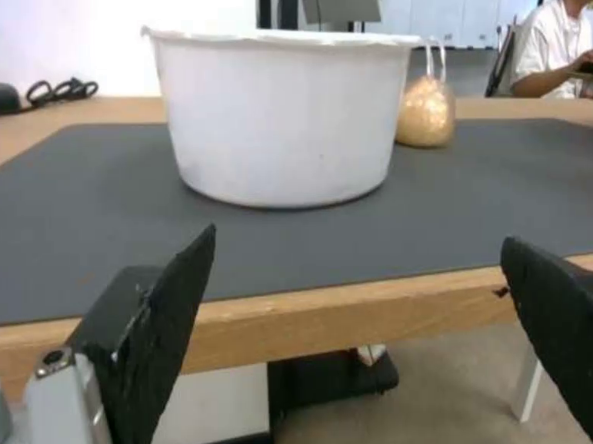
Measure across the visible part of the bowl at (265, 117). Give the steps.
Physical size: about 18.4 cm
Endpoints: (166, 113), (396, 124)
Size in pixels = sqrt((396 - 166)^2 + (124 - 113)^2) = 230 px
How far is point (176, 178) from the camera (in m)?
0.341
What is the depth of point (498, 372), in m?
1.384
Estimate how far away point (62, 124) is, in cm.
51.7
